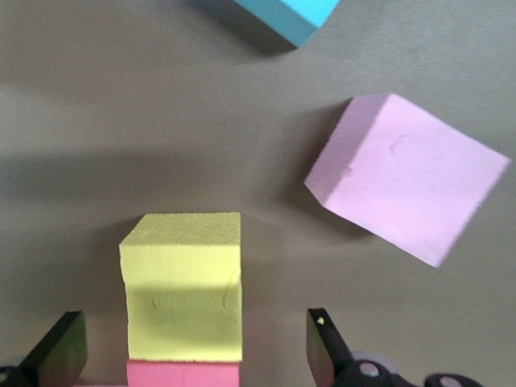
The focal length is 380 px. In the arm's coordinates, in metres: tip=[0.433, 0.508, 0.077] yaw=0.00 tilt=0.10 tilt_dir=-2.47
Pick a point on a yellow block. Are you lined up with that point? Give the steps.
Yellow block: at (179, 258)
Where the gripper would land: (202, 294)
Gap right in the picture ≈ -0.010 m
Gap up in the picture ≈ 0.018 m
Picture right, in the arm's axes = (cos(yaw), sin(yaw)) = (cos(0.00), sin(0.00)) = (1.000, 0.000)
Picture up, in the arm's axes = (-sin(yaw), cos(yaw)) = (0.000, 1.000)
Move = gap right × picture right + gap up × picture up = -0.010 × (1.000, 0.000) + 0.018 × (0.000, 1.000) = (-0.010, 0.018) m
New position = tip + move = (0.433, 0.508) + (-0.010, 0.018) = (0.423, 0.526) m
Length of the move = √((-0.010)² + 0.018²) = 0.021 m
Lined up (within 0.02 m)? 0.021 ≥ 0.02, so no
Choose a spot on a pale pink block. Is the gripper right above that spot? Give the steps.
Pale pink block: at (398, 172)
Where the gripper would land: (202, 294)
Gap right in the picture ≈ 0.091 m
Gap up in the picture ≈ 0.059 m
Picture right, in the arm's axes = (cos(yaw), sin(yaw)) = (cos(0.00), sin(0.00)) = (1.000, 0.000)
Picture up, in the arm's axes = (-sin(yaw), cos(yaw)) = (0.000, 1.000)
Move = gap right × picture right + gap up × picture up = 0.091 × (1.000, 0.000) + 0.059 × (0.000, 1.000) = (0.091, 0.059) m
New position = tip + move = (0.433, 0.508) + (0.091, 0.059) = (0.524, 0.567) m
Length of the move = √(0.091² + 0.059²) = 0.108 m
Lined up (within 0.02 m)? 0.108 ≥ 0.02, so no
